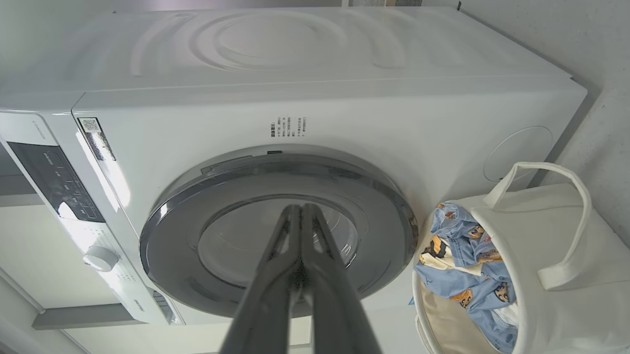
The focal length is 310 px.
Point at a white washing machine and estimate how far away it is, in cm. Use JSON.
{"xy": [196, 119], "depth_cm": 39.9}
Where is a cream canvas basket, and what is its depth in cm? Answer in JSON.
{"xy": [594, 303], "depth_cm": 34.8}
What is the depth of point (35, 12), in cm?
106.2
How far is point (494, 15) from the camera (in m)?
0.648
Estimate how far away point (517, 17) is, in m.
0.588
